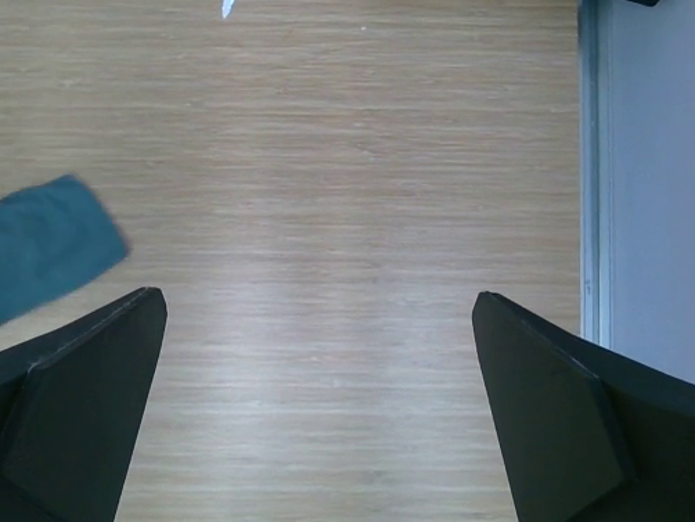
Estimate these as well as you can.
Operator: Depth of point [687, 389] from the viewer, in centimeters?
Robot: 8.4 centimeters.
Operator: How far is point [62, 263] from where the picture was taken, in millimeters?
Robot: 423 millimeters.
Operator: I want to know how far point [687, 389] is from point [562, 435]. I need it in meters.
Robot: 0.021 meters.
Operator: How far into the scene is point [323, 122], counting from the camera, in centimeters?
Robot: 44.8 centimeters.
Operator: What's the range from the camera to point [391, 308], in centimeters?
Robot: 45.3 centimeters.
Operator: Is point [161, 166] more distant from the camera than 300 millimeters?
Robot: Yes.
